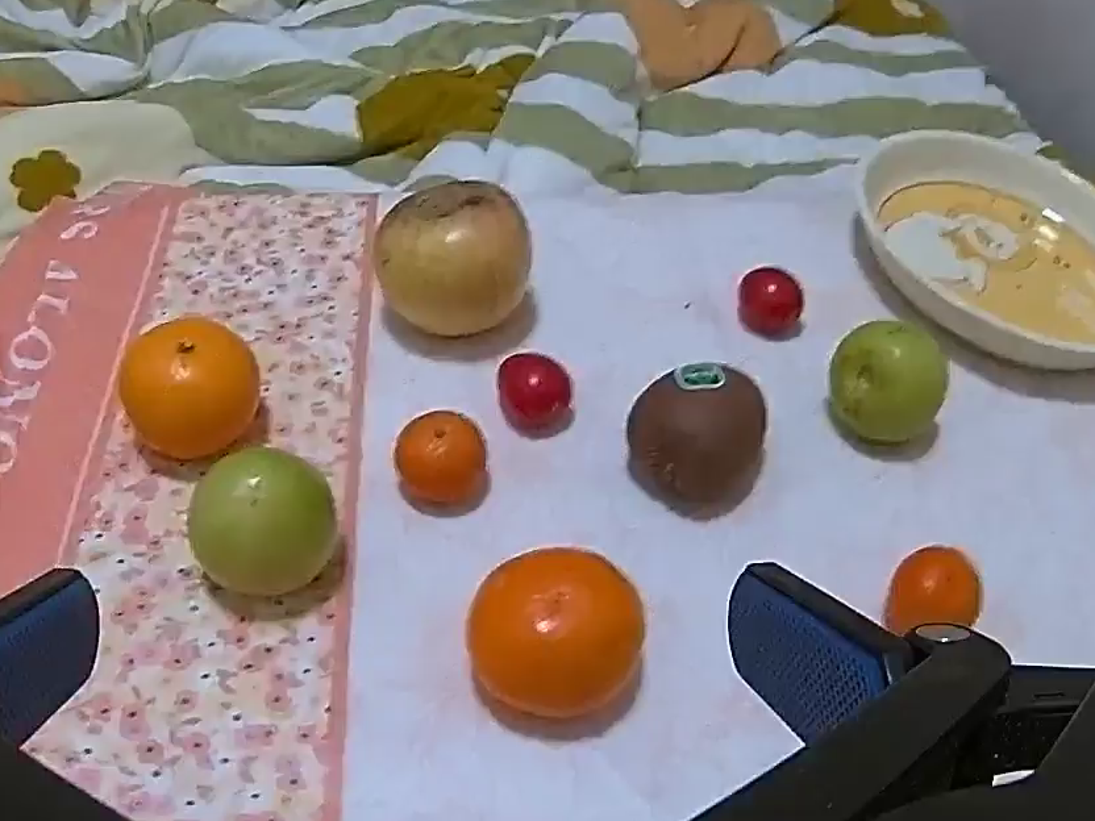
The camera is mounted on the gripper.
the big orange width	0.06 m
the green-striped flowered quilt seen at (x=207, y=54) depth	1.03 m
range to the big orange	0.30 m
